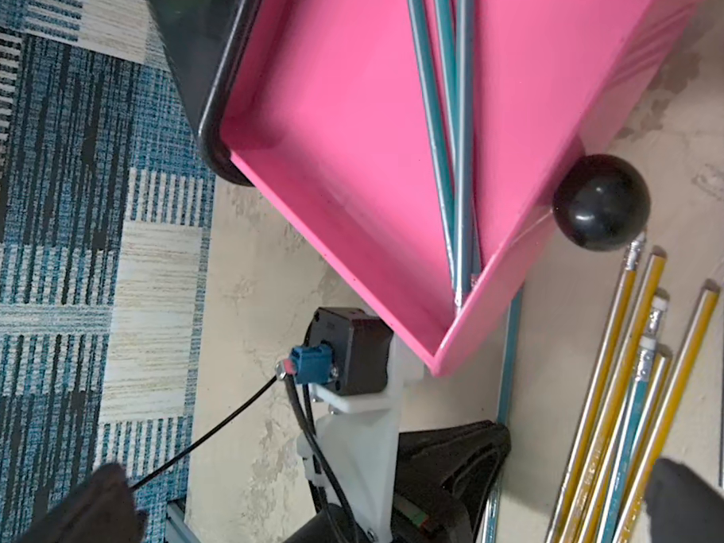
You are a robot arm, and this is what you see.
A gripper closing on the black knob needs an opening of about 1.2in.
